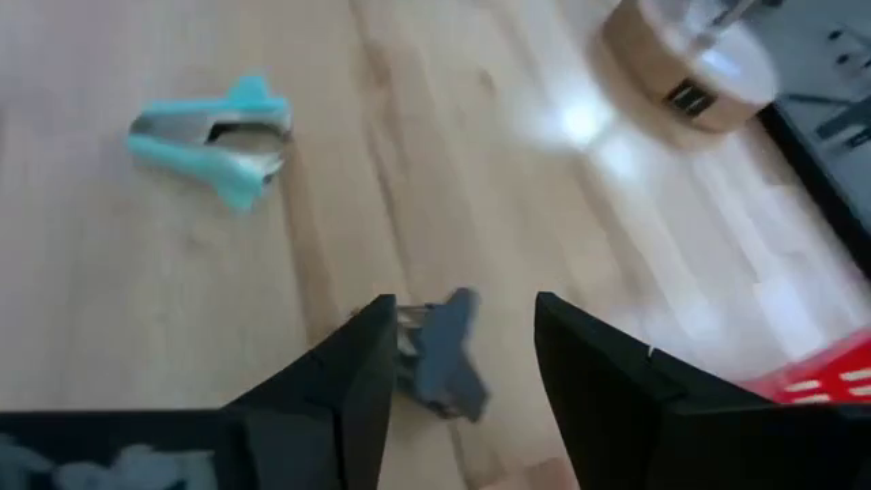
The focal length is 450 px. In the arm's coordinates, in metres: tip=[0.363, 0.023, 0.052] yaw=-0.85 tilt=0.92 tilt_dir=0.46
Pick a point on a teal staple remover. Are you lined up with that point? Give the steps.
Teal staple remover: at (212, 138)
Spot straight below the gripper: (442, 348)
Gap right in the picture ≈ -0.082 m
Gap up in the picture ≈ 0.078 m
Picture right, in the arm's axes = (cos(yaw), sin(yaw)) = (cos(-0.85), sin(-0.85)) = (0.660, -0.751)
Picture up, in the arm's axes = (-sin(yaw), cos(yaw)) = (0.751, 0.660)
Move = gap right * picture right + gap up * picture up = -0.082 * (0.660, -0.751) + 0.078 * (0.751, 0.660) = (0.004, 0.113) m
New position = tip + move = (0.363, 0.023) + (0.004, 0.113) = (0.367, 0.136) m
Length of the move = sqrt(0.004^2 + 0.113^2) = 0.113 m
Lined up (within 0.02 m)? 0.113 >= 0.02, so no
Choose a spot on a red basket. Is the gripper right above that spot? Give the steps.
Red basket: at (830, 379)
Spot straight below the gripper: (442, 348)
Gap right in the picture ≈ 0.217 m
Gap up in the picture ≈ 0.013 m, ignoring height (the point only appears below the landing spot because of the viewpoint)
Picture right, in the arm's axes = (cos(yaw), sin(yaw)) = (cos(-0.85), sin(-0.85)) = (0.660, -0.751)
Picture up, in the arm's axes = (-sin(yaw), cos(yaw)) = (0.751, 0.660)
Move = gap right * picture right + gap up * picture up = 0.217 * (0.660, -0.751) + 0.013 * (0.751, 0.660) = (0.153, -0.154) m
New position = tip + move = (0.363, 0.023) + (0.153, -0.154) = (0.516, -0.131) m
Length of the move = sqrt(0.153^2 + (-0.154)^2) = 0.217 m
Lined up (within 0.02 m)? 0.217 >= 0.02, so no
